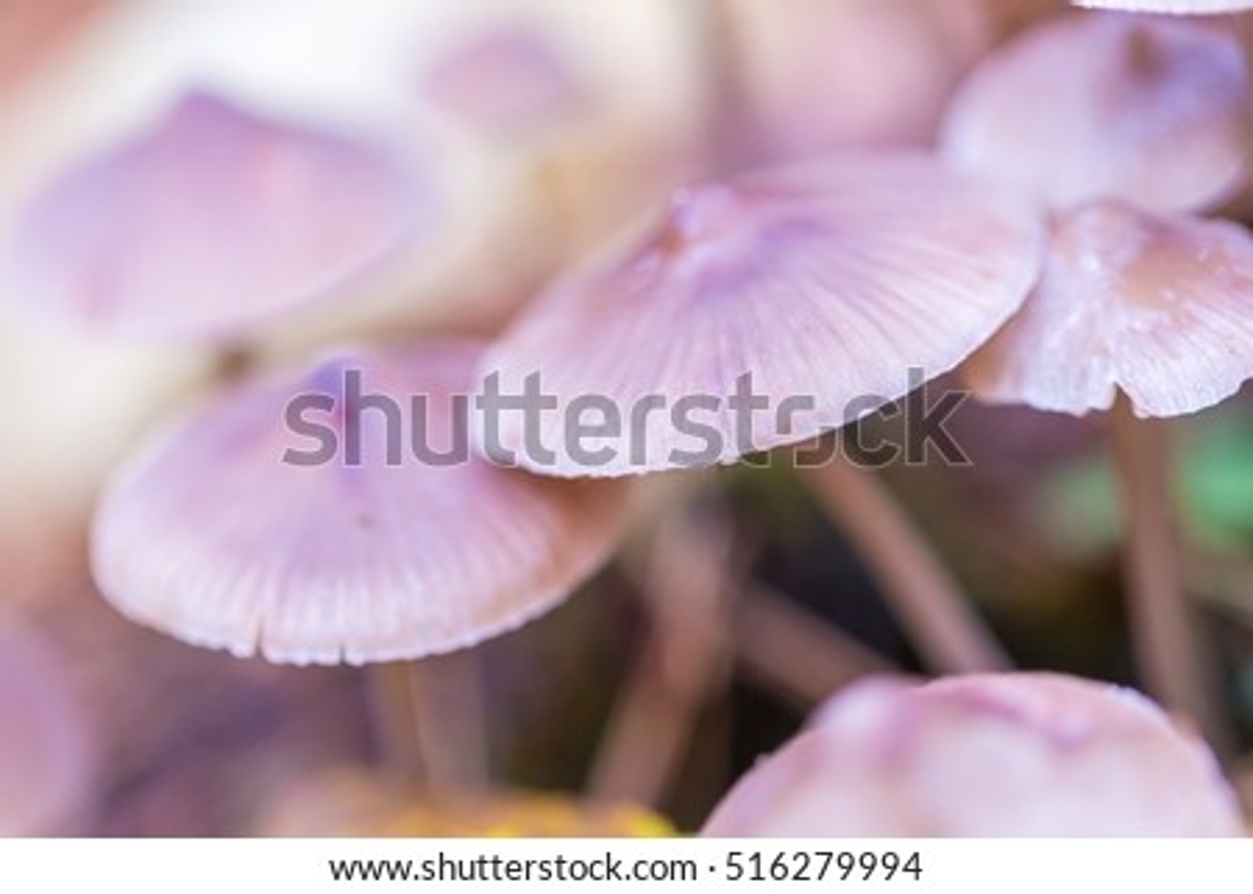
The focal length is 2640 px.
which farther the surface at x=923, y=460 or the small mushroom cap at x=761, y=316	the surface at x=923, y=460
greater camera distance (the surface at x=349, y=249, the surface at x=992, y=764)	the surface at x=349, y=249
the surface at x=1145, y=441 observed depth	12.1cm
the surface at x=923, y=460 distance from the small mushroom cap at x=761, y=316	4.7cm
